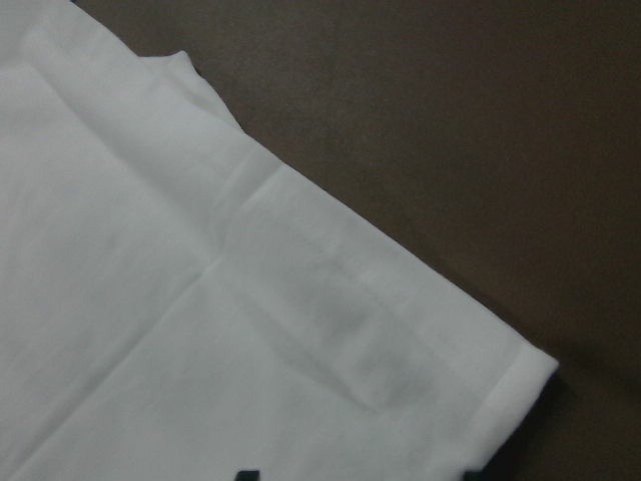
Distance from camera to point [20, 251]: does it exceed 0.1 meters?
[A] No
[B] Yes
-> B
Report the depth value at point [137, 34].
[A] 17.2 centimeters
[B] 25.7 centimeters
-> B
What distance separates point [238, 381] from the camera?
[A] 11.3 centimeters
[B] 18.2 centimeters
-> B
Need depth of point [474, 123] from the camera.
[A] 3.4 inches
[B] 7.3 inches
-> B
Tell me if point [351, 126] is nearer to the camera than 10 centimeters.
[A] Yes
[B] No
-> B
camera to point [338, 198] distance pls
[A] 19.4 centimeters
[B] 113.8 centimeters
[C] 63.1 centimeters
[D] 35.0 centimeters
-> A
